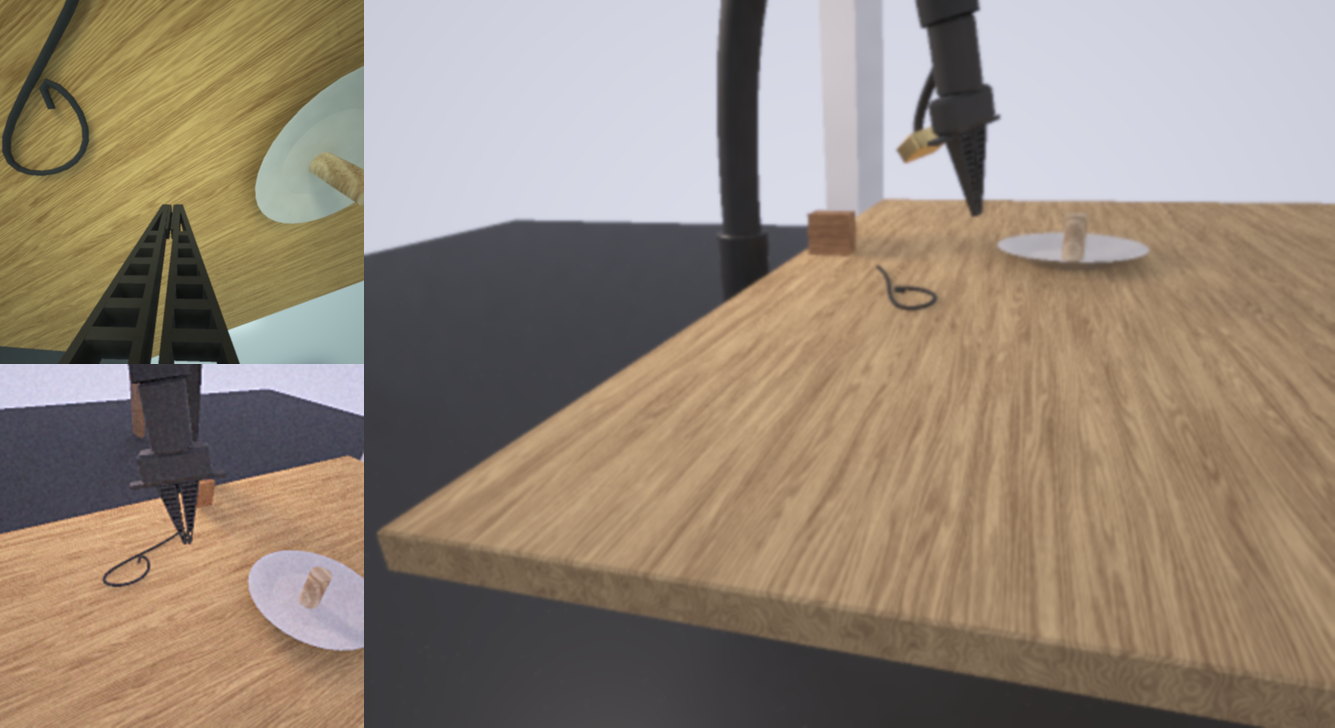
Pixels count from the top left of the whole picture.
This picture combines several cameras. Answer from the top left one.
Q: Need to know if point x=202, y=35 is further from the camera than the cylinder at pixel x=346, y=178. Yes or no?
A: No
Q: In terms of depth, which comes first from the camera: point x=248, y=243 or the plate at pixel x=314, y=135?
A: The plate at pixel x=314, y=135
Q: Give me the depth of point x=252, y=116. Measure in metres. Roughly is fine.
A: 0.17 metres
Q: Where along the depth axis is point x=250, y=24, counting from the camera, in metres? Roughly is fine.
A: 0.13 metres
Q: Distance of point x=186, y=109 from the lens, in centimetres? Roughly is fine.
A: 16 centimetres
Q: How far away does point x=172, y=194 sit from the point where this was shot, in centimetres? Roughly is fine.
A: 21 centimetres
